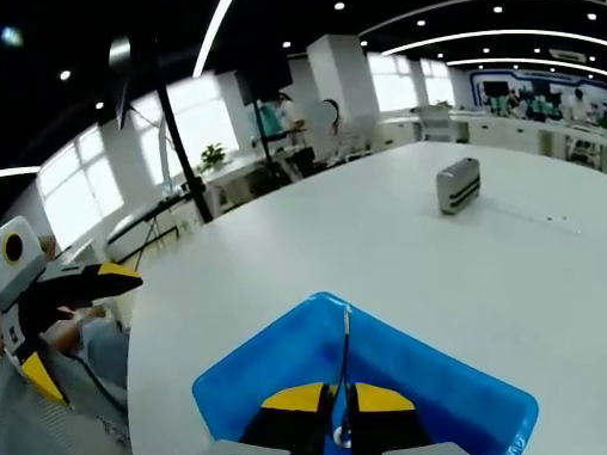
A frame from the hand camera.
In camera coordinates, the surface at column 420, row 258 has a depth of 26.6 centimetres.
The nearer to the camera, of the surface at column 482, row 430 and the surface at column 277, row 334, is the surface at column 482, row 430.
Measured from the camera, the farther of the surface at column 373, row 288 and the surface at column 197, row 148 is the surface at column 197, row 148.
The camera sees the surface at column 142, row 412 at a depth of 16.4 centimetres.
